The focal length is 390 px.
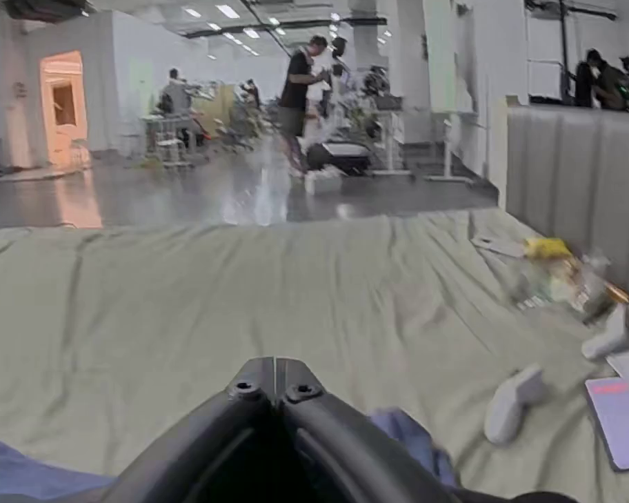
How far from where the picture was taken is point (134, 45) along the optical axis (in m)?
6.43

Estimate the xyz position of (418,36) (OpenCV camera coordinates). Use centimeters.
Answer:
(168.8, -324.8, 529.1)

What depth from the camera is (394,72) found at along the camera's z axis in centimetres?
555.6

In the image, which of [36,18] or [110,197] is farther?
[36,18]

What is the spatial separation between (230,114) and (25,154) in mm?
4348

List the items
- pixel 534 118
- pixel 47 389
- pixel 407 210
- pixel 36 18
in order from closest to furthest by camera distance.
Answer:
pixel 47 389
pixel 534 118
pixel 407 210
pixel 36 18

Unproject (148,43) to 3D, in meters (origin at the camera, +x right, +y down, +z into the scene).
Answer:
(-3.400, -4.228, 6.771)

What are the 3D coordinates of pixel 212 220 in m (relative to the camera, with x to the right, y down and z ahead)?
(-0.830, -0.245, 3.115)

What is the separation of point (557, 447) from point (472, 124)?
4.01 meters

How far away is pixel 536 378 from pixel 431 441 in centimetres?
16.7

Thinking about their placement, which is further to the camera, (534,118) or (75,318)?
(534,118)

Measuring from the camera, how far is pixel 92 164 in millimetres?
6221

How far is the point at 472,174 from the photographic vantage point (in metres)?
4.06

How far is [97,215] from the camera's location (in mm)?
3437

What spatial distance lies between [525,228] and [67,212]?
13.531ft

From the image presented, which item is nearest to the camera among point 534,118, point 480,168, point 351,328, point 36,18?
point 351,328

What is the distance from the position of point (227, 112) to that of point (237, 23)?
2103 mm

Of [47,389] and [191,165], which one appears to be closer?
[47,389]

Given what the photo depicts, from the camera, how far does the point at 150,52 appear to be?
6.84m

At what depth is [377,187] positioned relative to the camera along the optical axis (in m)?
3.84

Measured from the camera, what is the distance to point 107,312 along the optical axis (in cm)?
71.0

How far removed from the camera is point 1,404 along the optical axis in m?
0.43

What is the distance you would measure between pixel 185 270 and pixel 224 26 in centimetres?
756.8
